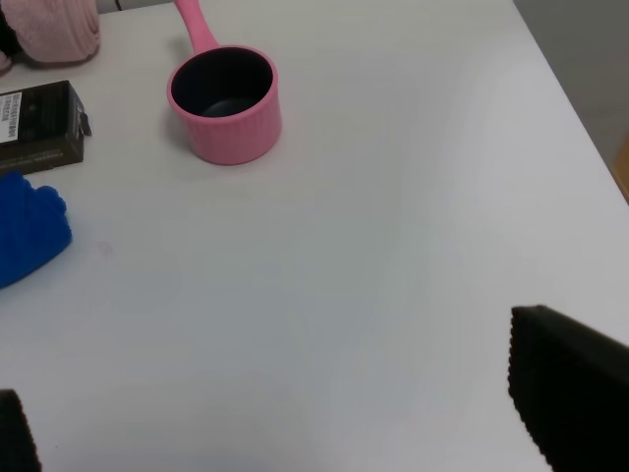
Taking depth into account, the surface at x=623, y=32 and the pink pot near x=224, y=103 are 602 mm apart.
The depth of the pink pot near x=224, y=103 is 487 mm.
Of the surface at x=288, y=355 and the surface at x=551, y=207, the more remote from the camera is the surface at x=551, y=207.
